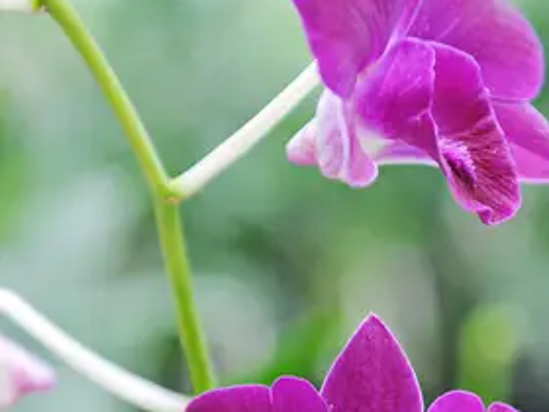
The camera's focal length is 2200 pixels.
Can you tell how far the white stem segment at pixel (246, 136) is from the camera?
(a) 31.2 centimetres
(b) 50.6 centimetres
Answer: a
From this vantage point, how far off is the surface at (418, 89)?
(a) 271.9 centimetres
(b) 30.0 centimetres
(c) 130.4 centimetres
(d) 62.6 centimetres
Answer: b
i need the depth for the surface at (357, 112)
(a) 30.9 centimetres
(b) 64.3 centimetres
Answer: a
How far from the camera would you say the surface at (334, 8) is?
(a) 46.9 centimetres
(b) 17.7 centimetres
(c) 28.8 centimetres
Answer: c
